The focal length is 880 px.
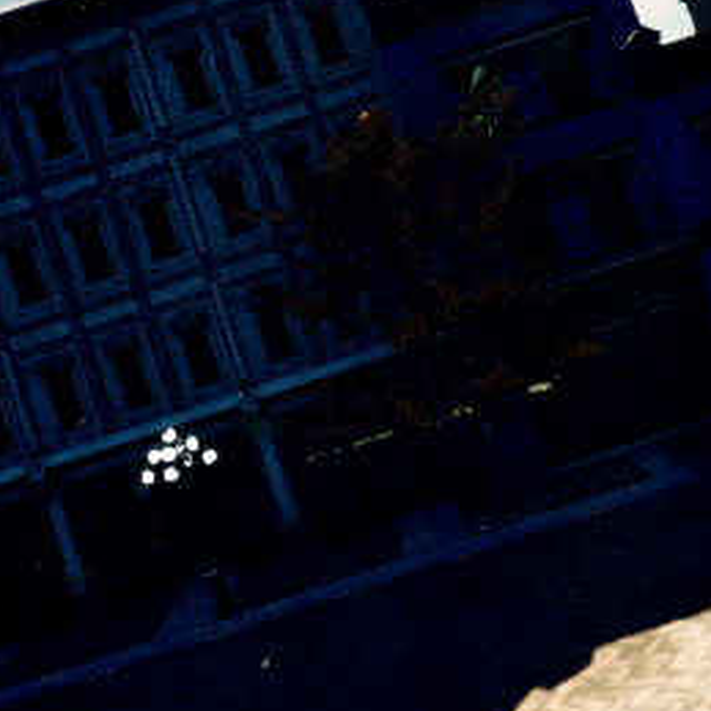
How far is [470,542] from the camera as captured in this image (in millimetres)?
16895

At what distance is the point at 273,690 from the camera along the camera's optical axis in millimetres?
13910

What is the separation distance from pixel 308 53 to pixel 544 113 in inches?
216

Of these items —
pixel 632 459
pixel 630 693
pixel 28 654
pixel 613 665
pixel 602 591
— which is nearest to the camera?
pixel 630 693

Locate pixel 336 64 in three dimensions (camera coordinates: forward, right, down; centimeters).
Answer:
(1925, -42, -668)

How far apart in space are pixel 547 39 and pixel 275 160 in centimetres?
665

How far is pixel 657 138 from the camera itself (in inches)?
729

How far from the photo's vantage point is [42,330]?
2010 cm

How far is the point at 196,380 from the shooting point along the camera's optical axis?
20197 millimetres

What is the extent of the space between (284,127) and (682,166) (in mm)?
8794

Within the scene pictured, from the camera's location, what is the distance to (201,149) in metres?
19.5

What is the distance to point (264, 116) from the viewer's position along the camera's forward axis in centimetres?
1938

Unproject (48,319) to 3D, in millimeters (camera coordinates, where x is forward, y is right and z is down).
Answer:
(20003, -6919, -936)

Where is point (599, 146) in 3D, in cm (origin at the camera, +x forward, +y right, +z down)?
(1858, 533, -462)

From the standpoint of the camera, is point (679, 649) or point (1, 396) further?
point (1, 396)

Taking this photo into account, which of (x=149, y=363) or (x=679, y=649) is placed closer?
(x=679, y=649)

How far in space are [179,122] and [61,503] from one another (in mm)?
9000

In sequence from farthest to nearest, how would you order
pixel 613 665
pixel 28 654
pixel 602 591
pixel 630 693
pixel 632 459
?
pixel 28 654
pixel 632 459
pixel 602 591
pixel 613 665
pixel 630 693

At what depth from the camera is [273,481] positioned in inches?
795

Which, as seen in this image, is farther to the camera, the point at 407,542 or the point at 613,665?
the point at 407,542

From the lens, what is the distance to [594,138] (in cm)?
1881

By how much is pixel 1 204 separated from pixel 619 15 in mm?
14445

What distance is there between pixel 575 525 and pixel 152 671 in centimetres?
795
